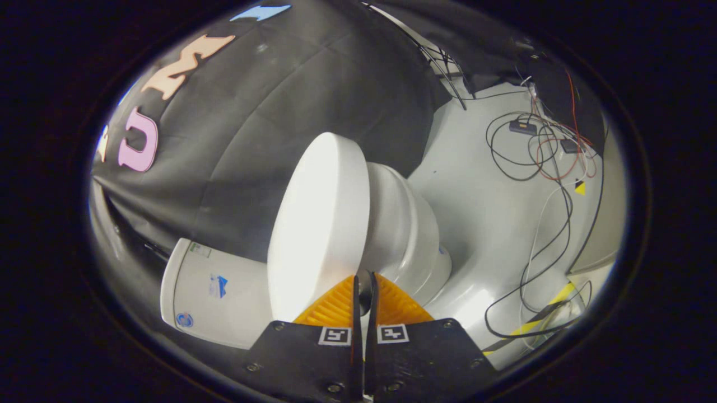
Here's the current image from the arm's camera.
(1) Depth of pixel (212, 263) from the viewer?
A. 23.3 inches
B. 15.9 inches
Solution: B
